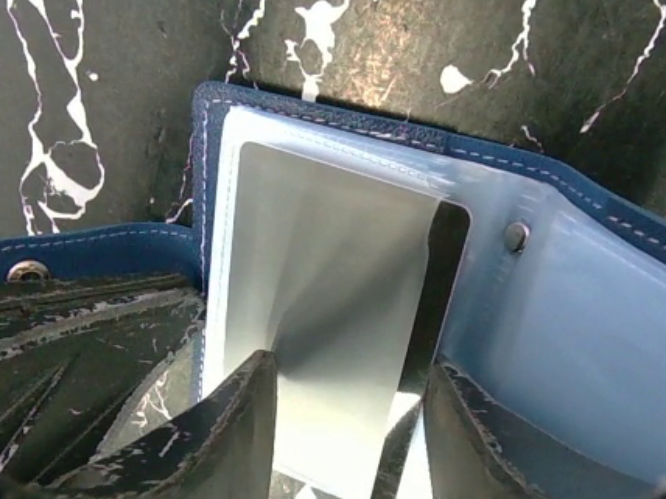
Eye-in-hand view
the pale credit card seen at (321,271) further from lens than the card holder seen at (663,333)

yes

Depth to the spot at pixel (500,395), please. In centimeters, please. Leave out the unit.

12

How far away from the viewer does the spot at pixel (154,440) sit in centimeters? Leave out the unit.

9

